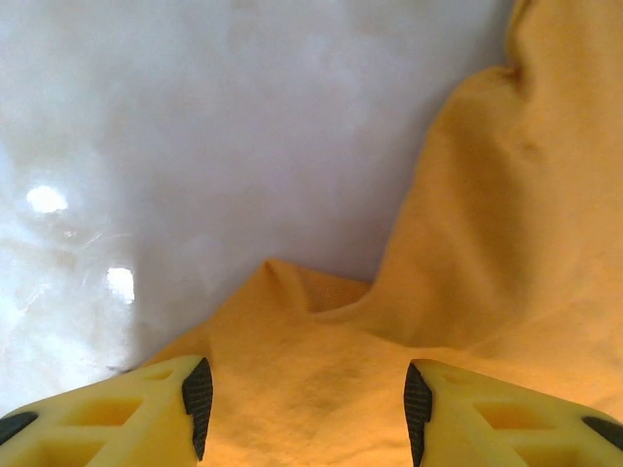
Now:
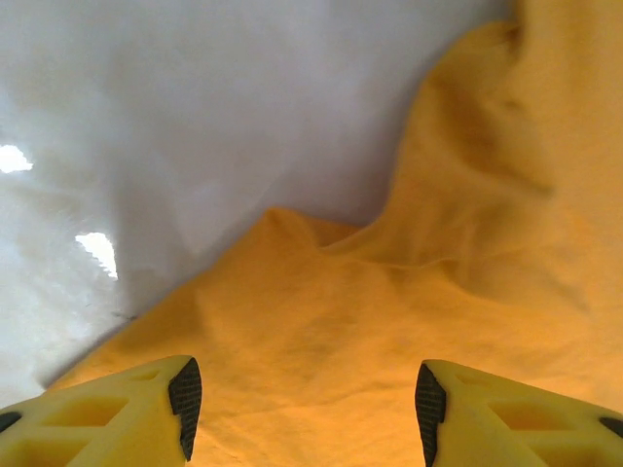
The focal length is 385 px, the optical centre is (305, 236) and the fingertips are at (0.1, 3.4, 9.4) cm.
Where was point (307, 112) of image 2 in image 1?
[300, 164]
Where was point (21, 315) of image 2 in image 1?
[16, 370]
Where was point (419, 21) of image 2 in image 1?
[415, 68]
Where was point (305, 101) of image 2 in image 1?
[298, 153]
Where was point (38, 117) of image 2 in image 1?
[36, 176]
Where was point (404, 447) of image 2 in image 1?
out of view
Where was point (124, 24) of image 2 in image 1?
[118, 86]
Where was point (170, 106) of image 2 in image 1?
[164, 162]
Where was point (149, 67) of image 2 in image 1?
[143, 126]
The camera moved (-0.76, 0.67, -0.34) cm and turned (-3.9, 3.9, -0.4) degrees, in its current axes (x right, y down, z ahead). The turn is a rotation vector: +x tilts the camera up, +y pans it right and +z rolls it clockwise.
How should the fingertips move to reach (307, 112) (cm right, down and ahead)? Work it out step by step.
In image 1: (300, 164)
Lens distortion: small
With the camera's turn undone = (300, 164) rotated by (3.9, -3.9, 0.4) degrees = (274, 136)
Shift in x = 274 - 307 = -33 px
Pixels from centre = 274 - 305 = -31 px
Depth = (focal length × move right - pixels from centre × move ahead) / shift = (385 × (-0.76) - (-31) × (-0.34)) / (-33) = (-292.6 - 10.54) / (-33) = -303.14 / (-33) = 9.2 cm
Right of the camera = (x - centre x) × depth / focal length = (307 - 305) × 9.2 / 385 = 0.0 cm
Down from the camera = (y - centre y) × depth / focal length = (112 - 236) × 9.2 / 385 = -3.0 cm
Offset = (right, down, depth) - fingertips = (0.0, -3.0, 9.2) - (0.1, 3.4, 9.4) = (-0.1, -6.4, -0.2) cm
Would closing now pinch that exact spot? no
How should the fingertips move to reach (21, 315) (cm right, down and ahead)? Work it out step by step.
In image 1: (16, 370)
Lens distortion: small
With the camera's turn undone = (16, 370) rotated by (3.9, -3.9, 0.4) degrees = (-21, 346)
Shift in x = -21 - 21 = -42 px
Pixels from centre = -21 - 305 = -326 px
Depth = (focal length × move right - pixels from centre × move ahead) / shift = (385 × (-0.76) - (-326) × (-0.34)) / (-42) = (-292.6 - 110.84) / (-42) = -403.44 / (-42) = 9.6 cm
Right of the camera = (x - centre x) × depth / focal length = (21 - 305) × 9.6 / 385 = -7.1 cm
Down from the camera = (y - centre y) × depth / focal length = (315 - 236) × 9.6 / 385 = 2.0 cm
Offset = (right, down, depth) - fingertips = (-7.1, 2.0, 9.6) - (0.1, 3.4, 9.4) = (-7.2, -1.4, 0.2) cm
Would closing now pinch that exact spot? no
